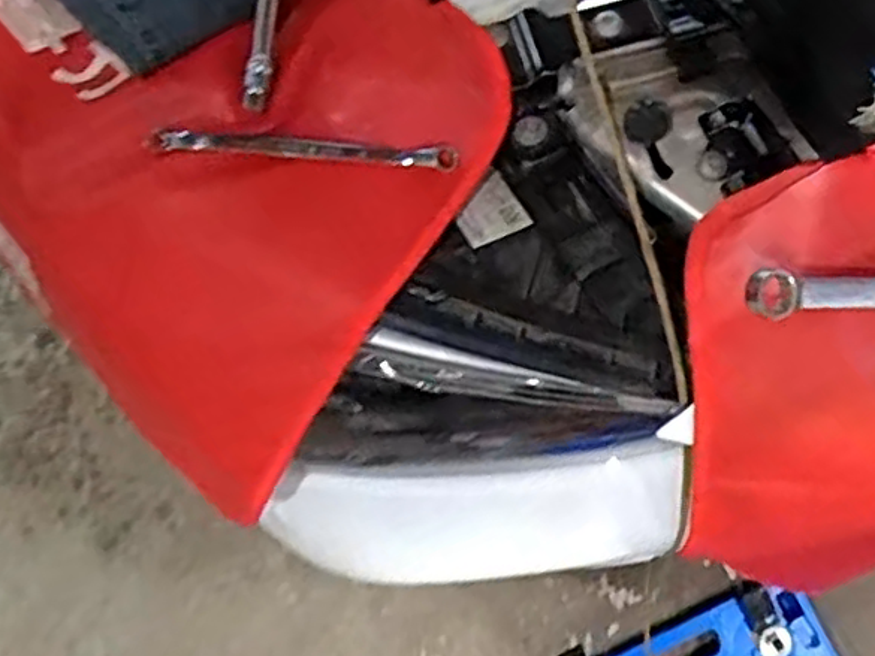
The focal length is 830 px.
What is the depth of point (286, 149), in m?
0.47
